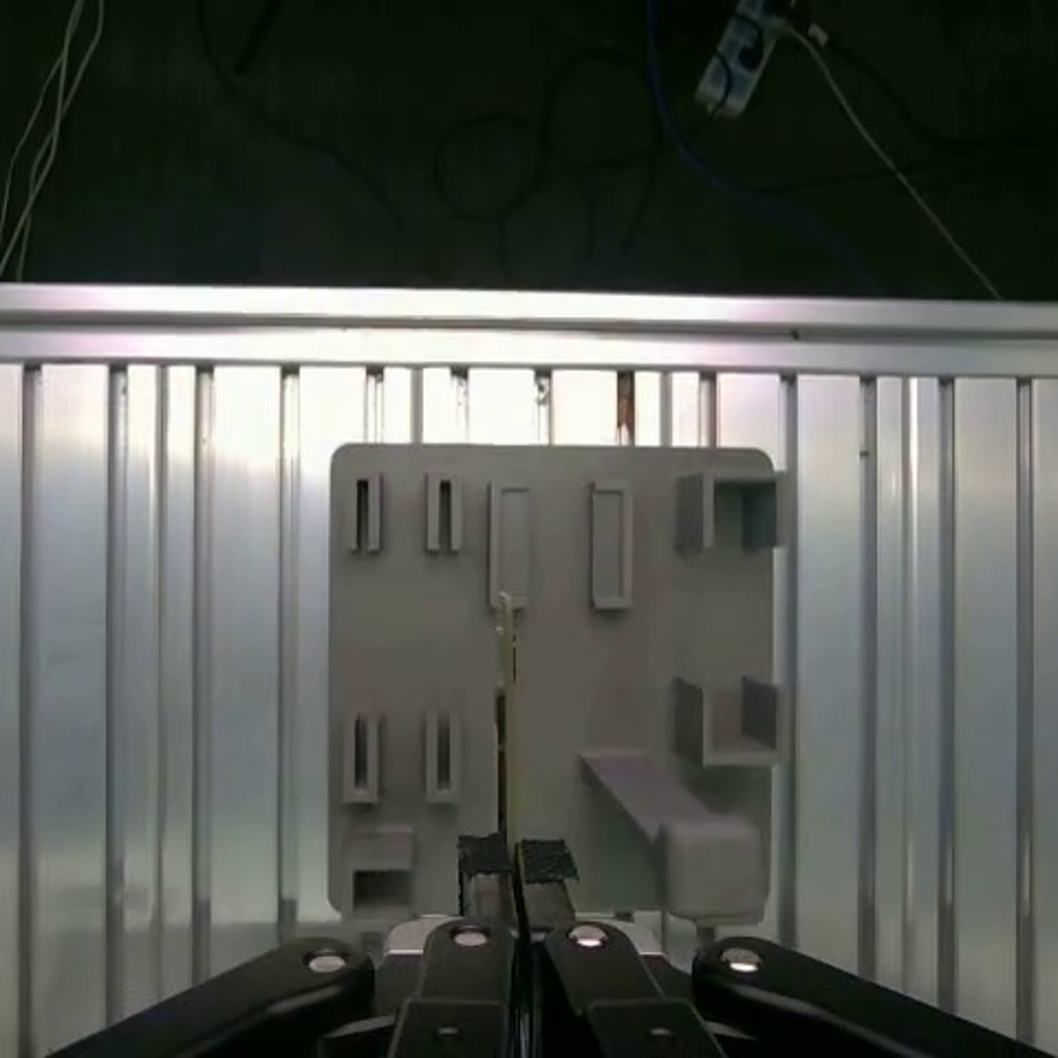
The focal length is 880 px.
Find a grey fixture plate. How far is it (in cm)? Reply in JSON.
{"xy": [415, 640], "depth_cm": 40.3}
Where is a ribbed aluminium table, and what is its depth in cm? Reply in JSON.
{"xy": [87, 660], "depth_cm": 40.3}
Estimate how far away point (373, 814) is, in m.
0.40
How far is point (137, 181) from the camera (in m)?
1.23
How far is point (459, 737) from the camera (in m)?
0.38
